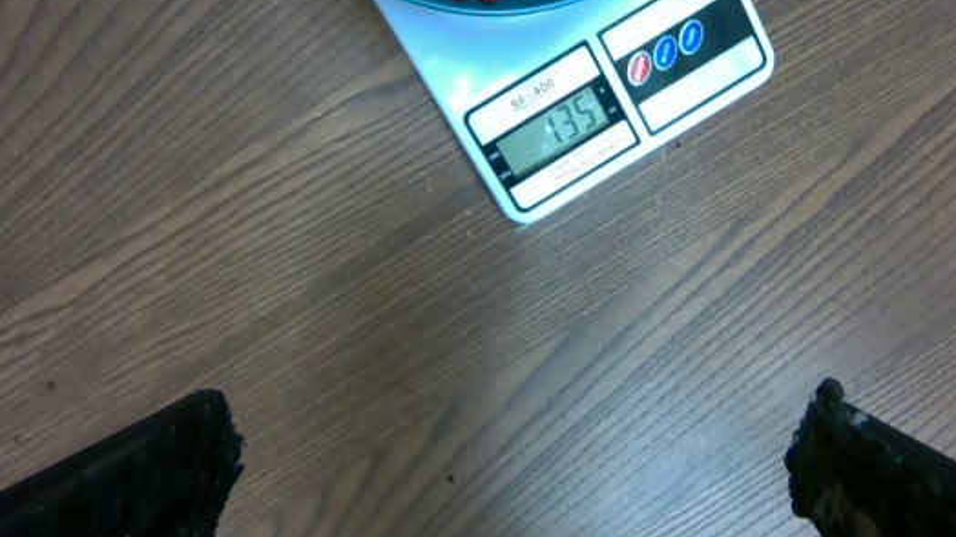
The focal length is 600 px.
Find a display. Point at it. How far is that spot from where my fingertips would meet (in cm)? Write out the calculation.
Where the fingertips would meet: pixel (521, 425), depth ≈ 9.5 cm
Display: pixel (571, 121), depth ≈ 28.5 cm
Forward = object depth − fingertip depth = 28.5 − 9.5 = 19.0 cm
Right of the fingertips ≈ 2.2 cm
Down from the fingertips ≈ -7.9 cm
Straight-line distance = √(forward² + right² + down²) = √(19.0² + 2.2² + (-7.9)²) = 20.7 cm
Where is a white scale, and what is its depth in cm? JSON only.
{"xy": [571, 84], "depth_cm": 28.0}
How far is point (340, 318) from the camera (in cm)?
30.4
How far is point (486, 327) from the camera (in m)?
0.310
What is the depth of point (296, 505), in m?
0.314
